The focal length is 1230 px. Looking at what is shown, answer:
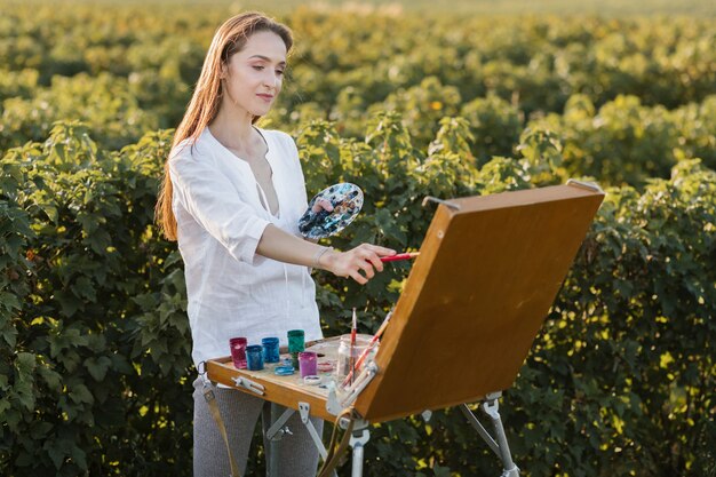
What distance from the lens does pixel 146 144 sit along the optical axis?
5043mm

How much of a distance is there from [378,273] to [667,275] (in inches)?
47.6

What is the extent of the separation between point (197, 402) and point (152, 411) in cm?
119

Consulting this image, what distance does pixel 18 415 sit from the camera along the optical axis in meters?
4.04

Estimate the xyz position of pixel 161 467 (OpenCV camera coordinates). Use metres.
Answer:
(-0.74, 0.87, 4.66)

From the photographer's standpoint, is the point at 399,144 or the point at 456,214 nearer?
the point at 456,214

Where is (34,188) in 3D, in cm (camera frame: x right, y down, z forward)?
(-116, -18, 440)

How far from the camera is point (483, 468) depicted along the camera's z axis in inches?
191

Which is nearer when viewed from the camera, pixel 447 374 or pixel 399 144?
pixel 447 374

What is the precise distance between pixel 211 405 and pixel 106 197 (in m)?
1.39

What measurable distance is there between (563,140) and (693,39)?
11163mm

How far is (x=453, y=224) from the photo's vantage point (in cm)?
271

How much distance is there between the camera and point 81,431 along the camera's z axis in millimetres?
4395

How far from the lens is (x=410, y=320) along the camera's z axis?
9.29 ft

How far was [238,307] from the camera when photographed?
135 inches

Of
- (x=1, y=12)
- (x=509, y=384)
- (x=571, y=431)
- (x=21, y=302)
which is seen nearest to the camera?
(x=509, y=384)

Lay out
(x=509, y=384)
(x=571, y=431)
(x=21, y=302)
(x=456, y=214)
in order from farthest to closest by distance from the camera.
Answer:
(x=571, y=431) → (x=21, y=302) → (x=509, y=384) → (x=456, y=214)

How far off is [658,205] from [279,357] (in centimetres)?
239

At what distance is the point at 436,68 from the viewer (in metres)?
13.4

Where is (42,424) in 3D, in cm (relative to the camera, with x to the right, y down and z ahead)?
(-109, 64, 423)

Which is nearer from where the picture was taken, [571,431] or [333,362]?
[333,362]

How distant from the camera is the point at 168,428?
468 cm

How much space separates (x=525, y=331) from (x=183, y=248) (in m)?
1.00
